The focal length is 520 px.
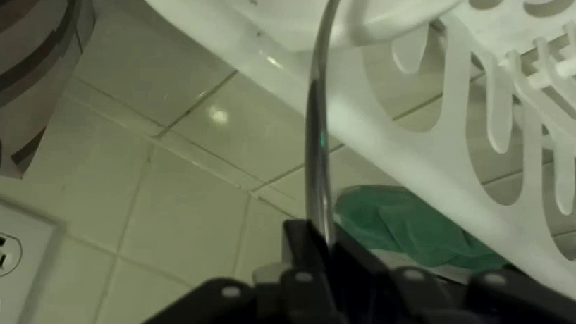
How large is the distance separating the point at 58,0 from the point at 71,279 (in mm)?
200

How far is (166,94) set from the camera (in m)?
0.403

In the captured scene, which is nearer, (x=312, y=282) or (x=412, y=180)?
(x=312, y=282)

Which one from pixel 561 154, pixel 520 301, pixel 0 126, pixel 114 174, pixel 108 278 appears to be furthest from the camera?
pixel 114 174

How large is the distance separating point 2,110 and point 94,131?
0.186 metres

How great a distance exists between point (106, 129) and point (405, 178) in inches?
11.02

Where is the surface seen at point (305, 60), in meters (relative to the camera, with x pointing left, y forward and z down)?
(-0.006, 0.205, -0.039)

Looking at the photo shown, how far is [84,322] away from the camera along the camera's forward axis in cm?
36.1

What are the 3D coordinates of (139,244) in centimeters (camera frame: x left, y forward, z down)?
(12.3, 41.2, 6.8)

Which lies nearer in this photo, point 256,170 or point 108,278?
point 108,278

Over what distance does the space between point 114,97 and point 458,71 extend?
0.261 m

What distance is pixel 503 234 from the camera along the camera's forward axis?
0.921 ft

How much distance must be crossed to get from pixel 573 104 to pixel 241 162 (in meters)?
0.256

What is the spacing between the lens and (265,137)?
0.435 metres

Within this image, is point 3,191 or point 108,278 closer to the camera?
point 3,191

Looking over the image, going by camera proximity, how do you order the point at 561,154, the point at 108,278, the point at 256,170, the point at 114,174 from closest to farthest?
1. the point at 561,154
2. the point at 108,278
3. the point at 114,174
4. the point at 256,170

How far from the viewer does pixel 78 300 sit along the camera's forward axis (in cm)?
36.3

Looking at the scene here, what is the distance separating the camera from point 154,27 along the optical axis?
1.139 feet

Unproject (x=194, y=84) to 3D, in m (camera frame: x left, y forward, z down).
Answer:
(0.071, 0.390, -0.059)

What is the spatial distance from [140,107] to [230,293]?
1.090ft

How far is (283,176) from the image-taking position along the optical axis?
1.580 feet

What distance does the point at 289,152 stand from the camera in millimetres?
448

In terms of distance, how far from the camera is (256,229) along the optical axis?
50.6 centimetres
